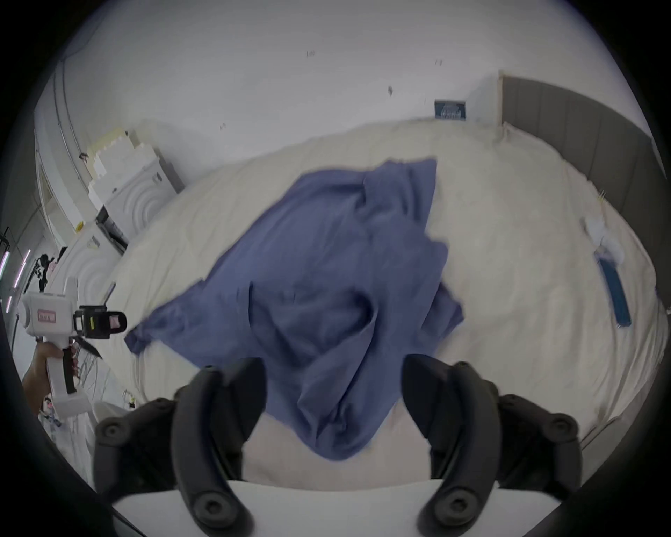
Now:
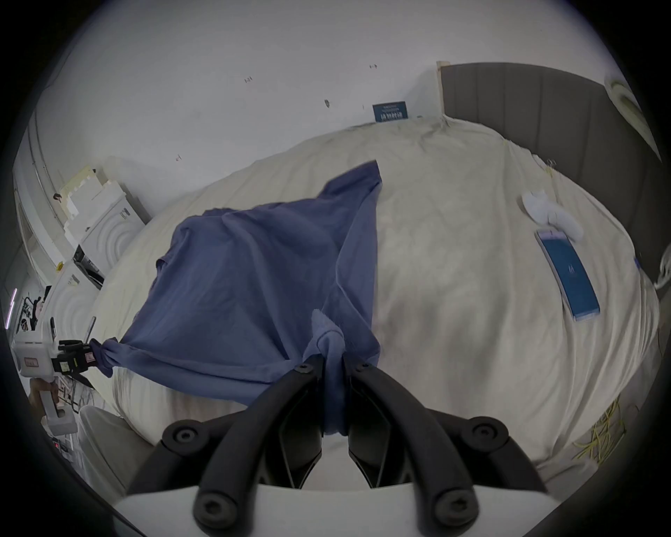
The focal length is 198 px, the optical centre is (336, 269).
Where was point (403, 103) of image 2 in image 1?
[463, 103]
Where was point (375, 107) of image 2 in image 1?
[437, 103]
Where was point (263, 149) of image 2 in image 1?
[317, 127]
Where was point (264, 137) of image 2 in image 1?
[320, 115]
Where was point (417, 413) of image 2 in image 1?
on the gripper
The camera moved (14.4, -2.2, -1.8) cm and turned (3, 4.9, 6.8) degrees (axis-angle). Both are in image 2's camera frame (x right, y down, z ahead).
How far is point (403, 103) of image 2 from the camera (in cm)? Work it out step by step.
Match in image 1: (463, 103)
Lens distortion: too large to triangulate
Depth by eye ≈ 76.1 cm
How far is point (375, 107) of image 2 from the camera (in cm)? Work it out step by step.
Match in image 1: (437, 103)
Lens distortion: too large to triangulate
Depth by eye ≈ 78.9 cm
